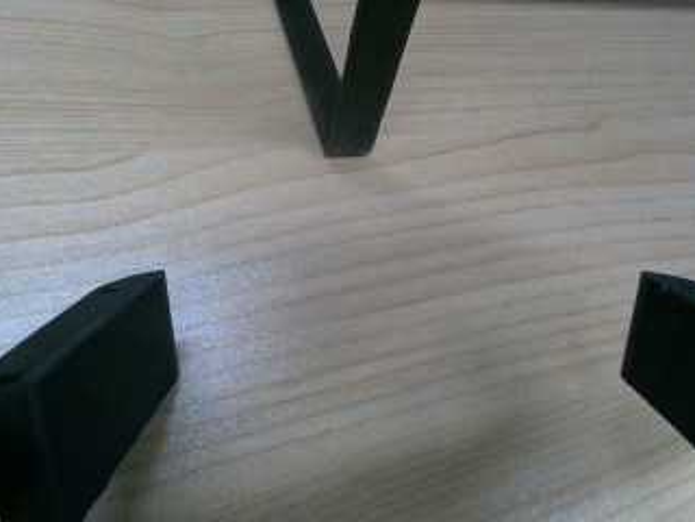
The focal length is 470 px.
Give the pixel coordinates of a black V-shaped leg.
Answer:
[346, 75]

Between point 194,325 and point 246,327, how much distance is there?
12 mm

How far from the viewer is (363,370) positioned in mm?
114

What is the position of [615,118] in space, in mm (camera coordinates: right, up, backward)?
(110, 58, -191)

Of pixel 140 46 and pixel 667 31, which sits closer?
pixel 140 46

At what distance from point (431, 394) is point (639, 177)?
125 millimetres

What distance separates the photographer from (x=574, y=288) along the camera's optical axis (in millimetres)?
141

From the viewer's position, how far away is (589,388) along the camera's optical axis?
125 mm

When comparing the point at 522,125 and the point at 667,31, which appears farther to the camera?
the point at 667,31

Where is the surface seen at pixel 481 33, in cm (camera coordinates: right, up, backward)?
(5.7, 9.7, -20.1)

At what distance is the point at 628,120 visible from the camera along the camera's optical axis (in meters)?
0.192

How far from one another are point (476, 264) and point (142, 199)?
95 millimetres

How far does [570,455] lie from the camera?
0.114 metres

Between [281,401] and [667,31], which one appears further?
[667,31]

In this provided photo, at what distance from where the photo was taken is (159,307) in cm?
8.2

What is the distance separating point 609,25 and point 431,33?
10.4cm

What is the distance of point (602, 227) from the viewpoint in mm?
157

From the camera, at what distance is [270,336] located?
11.4cm
